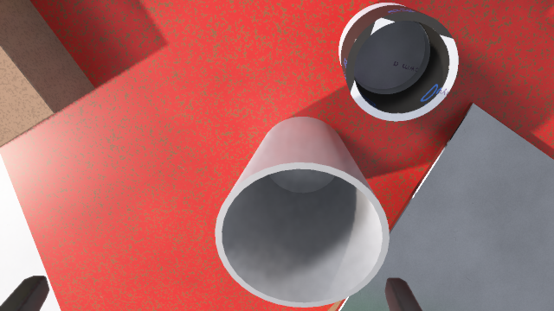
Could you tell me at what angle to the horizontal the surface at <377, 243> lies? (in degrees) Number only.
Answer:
81
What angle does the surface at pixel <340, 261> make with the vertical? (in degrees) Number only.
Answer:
8
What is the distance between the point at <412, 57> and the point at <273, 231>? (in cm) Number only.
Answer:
12.2
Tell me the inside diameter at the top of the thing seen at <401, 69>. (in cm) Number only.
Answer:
4.2
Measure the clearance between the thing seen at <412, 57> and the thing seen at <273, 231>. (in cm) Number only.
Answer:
2.2
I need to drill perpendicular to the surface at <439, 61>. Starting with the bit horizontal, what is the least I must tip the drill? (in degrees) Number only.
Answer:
0
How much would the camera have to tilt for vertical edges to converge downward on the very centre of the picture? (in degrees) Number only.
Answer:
24
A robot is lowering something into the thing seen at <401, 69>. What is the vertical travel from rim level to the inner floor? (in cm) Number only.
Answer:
4.2
